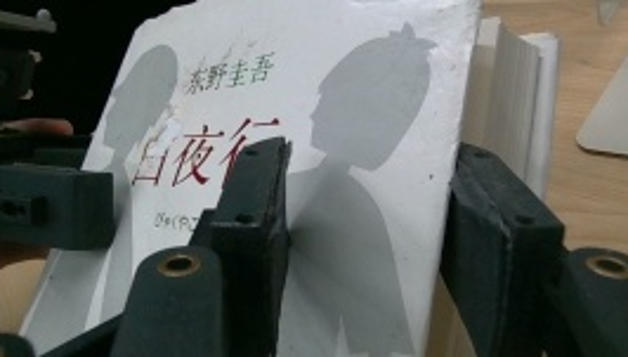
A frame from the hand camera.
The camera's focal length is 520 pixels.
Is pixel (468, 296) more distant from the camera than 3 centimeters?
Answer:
yes
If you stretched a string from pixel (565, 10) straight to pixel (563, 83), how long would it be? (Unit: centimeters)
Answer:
8.1 centimeters
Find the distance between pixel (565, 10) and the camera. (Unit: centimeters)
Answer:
31.2 centimeters
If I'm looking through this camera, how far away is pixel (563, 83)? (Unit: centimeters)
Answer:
26.1 centimeters
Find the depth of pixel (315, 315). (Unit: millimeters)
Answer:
98 millimeters
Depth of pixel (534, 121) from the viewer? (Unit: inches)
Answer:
5.0 inches
